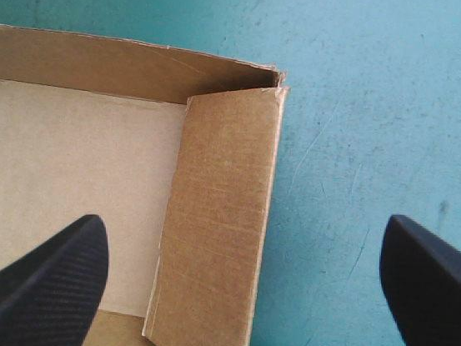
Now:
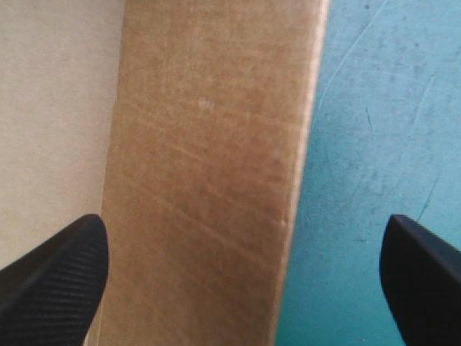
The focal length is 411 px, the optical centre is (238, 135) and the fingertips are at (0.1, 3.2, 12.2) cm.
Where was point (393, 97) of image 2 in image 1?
[337, 176]
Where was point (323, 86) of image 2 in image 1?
[294, 169]
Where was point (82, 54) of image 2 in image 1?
[150, 148]
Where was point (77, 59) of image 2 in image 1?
[147, 151]
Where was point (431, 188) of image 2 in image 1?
[365, 236]
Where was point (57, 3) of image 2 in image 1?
[138, 119]
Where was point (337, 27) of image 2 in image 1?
[301, 134]
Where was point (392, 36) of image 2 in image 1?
[334, 140]
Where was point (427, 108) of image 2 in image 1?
[358, 184]
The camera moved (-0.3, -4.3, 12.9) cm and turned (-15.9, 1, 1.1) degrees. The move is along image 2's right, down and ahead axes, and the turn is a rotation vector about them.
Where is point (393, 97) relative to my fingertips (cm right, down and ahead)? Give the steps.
In image 1: (337, 176)
Lens distortion: small
Without the rotation = (337, 176) rotated by (15.9, -1, -1.1) degrees = (330, 59)
Parallax in x = 330 - 393 = -63 px
Pixels from centre = 330 - 238 = 92 px
Depth = (focal length * move right - pixels from centre * move ahead) / parallax = (411 * (-0.3) - 92 * 12.9) / (-63) = (-123.3 - 1186.8) / (-63) = -1310.1 / (-63) = 20.8 cm
Right of the camera = (x - centre x) * depth / focal length = (393 - 238) * 20.8 / 411 = 7.8 cm
Down from the camera = (y - centre y) * depth / focal length = (97 - 135) * 20.8 / 411 = -1.9 cm
Offset = (right, down, depth) - fingertips = (7.8, -1.9, 20.8) - (0.1, 3.2, 12.2) = (7.7, -5.1, 8.6) cm
Would the fingertips close on that exact spot? no
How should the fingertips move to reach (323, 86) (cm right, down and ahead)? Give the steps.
In image 1: (294, 169)
Lens distortion: small
Without the rotation = (294, 169) rotated by (15.9, -1, -1.1) degrees = (287, 53)
Parallax in x = 287 - 323 = -36 px
Pixels from centre = 287 - 238 = 49 px
Depth = (focal length * move right - pixels from centre * move ahead) / parallax = (411 * (-0.3) - 49 * 12.9) / (-36) = (-123.3 - 632.1) / (-36) = -755.4 / (-36) = 21.0 cm
Right of the camera = (x - centre x) * depth / focal length = (323 - 238) * 21.0 / 411 = 4.3 cm
Down from the camera = (y - centre y) * depth / focal length = (86 - 135) * 21.0 / 411 = -2.5 cm
Offset = (right, down, depth) - fingertips = (4.3, -2.5, 21.0) - (0.1, 3.2, 12.2) = (4.2, -5.7, 8.8) cm
Would the fingertips close on that exact spot? no
